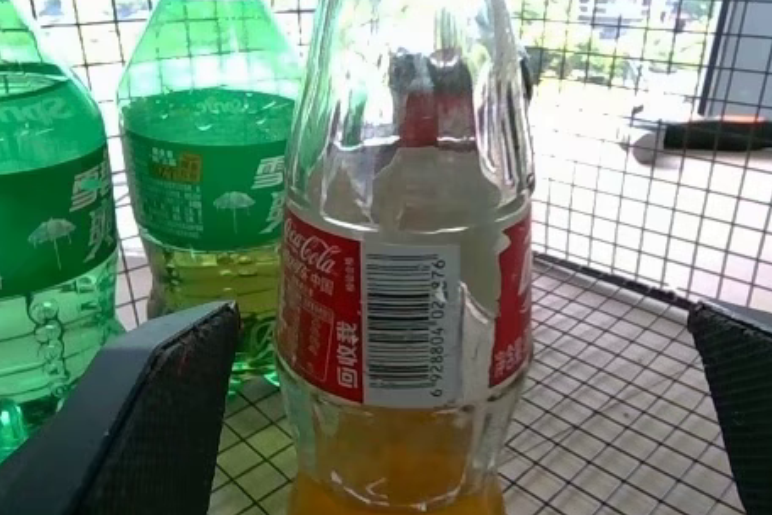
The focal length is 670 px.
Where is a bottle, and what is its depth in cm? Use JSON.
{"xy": [403, 322], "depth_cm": 12.2}
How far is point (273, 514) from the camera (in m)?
0.191
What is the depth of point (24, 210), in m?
0.156
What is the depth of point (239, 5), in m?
0.190
